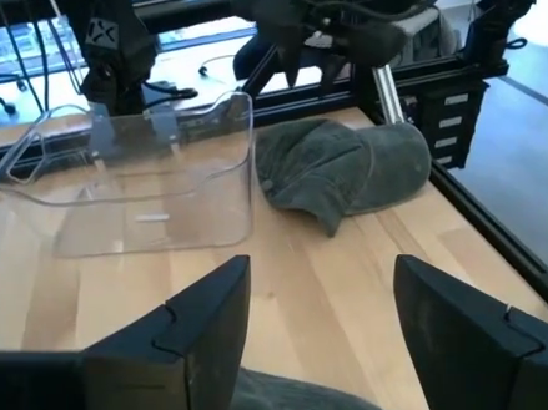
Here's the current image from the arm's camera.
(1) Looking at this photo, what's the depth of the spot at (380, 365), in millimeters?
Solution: 337
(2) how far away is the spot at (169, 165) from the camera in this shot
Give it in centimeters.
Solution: 58
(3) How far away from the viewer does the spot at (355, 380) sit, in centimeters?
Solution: 33
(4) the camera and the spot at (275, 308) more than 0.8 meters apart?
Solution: No
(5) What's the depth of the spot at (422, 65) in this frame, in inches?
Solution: 28
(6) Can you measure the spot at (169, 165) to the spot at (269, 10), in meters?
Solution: 0.28
